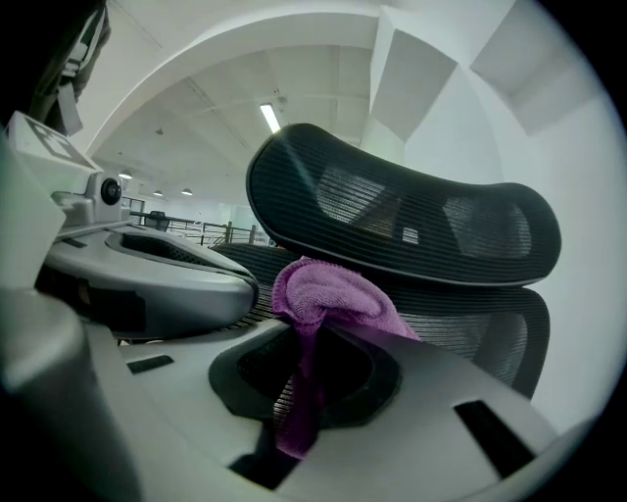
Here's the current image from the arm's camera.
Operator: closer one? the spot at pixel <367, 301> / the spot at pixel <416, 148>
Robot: spot at pixel <367, 301>
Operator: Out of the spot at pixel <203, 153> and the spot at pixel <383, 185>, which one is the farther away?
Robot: spot at pixel <203, 153>
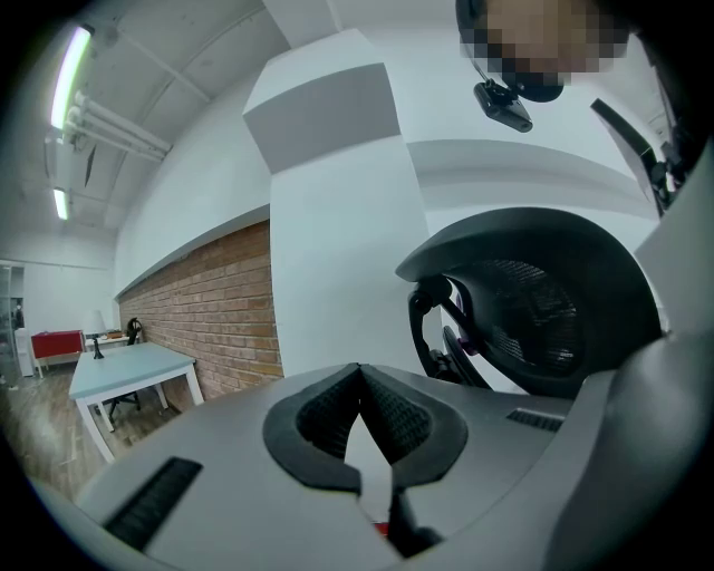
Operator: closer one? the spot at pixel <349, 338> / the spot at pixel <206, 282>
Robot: spot at pixel <349, 338>
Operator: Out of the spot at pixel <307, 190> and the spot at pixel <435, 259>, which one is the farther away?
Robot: spot at pixel <307, 190>
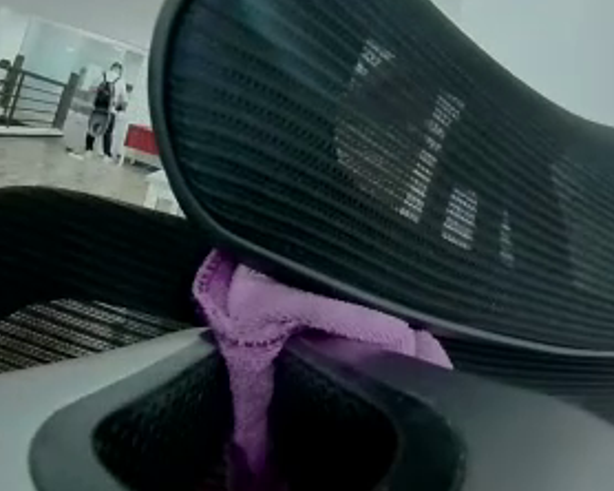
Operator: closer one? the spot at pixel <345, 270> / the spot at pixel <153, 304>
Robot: spot at pixel <345, 270>
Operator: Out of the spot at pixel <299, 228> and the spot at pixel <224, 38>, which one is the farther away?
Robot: spot at pixel <299, 228>
